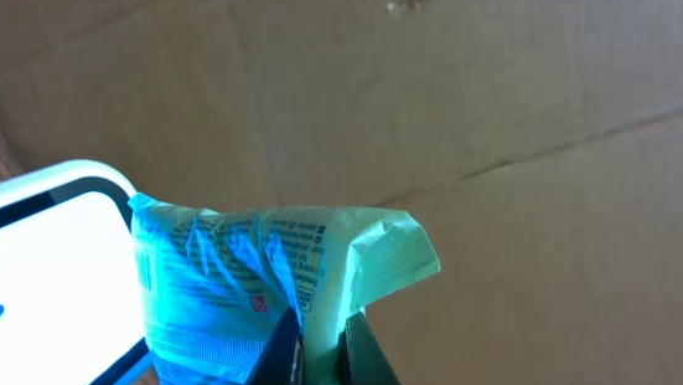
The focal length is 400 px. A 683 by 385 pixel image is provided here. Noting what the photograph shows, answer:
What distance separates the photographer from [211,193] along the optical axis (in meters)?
0.238

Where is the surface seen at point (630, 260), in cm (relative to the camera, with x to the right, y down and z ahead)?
(17.5, 4.1, 25.1)

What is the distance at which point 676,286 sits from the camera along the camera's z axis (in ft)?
0.838

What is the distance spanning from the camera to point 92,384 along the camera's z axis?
0.135 meters

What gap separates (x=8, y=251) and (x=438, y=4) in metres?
0.212

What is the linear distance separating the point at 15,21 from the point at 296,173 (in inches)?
6.82

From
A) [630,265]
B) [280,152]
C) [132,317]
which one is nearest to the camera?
[132,317]

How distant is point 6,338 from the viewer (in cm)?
11.7

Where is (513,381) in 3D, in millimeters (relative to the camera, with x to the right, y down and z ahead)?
(116, 127, 276)

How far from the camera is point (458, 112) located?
22.4cm

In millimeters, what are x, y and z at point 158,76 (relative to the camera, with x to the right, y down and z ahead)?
(-102, -64, 216)

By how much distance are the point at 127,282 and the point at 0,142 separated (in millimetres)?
131

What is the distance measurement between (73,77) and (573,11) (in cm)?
27.1

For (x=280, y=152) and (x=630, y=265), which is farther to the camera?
(x=630, y=265)

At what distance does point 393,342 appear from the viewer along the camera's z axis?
27.0 cm

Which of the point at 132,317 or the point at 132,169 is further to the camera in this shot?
the point at 132,169

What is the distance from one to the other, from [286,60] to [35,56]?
0.141 meters

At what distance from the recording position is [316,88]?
0.721 ft

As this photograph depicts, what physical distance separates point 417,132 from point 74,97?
7.70 inches

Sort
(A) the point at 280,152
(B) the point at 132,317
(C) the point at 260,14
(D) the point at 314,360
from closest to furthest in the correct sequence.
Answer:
(D) the point at 314,360
(B) the point at 132,317
(C) the point at 260,14
(A) the point at 280,152

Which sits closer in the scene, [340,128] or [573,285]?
[340,128]

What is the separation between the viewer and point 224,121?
225 mm

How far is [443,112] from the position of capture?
22.4cm
